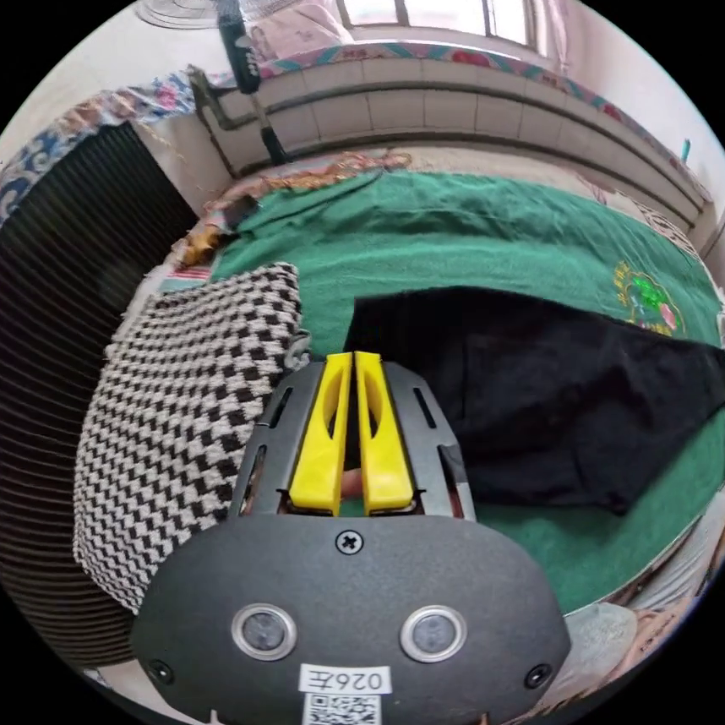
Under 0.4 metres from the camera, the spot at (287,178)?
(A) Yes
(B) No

(B)

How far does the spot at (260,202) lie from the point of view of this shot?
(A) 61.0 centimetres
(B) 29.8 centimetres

(A)

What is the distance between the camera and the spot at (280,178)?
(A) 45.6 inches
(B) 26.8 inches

(B)

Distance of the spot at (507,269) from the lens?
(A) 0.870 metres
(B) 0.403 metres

(B)

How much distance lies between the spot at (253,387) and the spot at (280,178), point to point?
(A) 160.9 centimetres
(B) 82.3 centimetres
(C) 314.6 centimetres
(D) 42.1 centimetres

(B)

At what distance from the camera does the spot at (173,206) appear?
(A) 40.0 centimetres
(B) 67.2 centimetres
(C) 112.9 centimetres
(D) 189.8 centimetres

(B)

